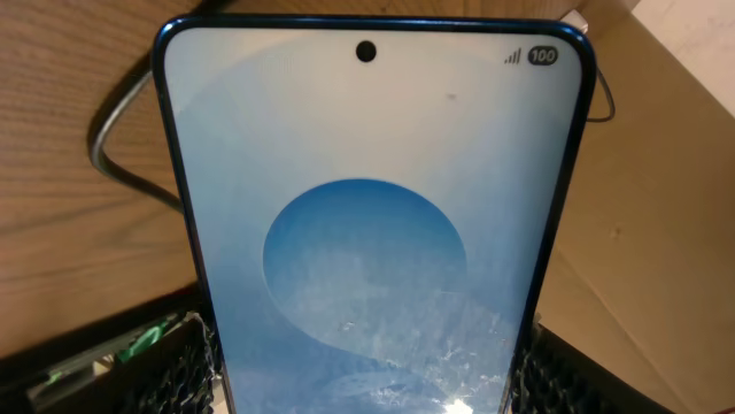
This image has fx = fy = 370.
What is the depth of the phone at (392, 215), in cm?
7.8
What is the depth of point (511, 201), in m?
0.075
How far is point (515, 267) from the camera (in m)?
0.081
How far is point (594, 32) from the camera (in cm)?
71.4
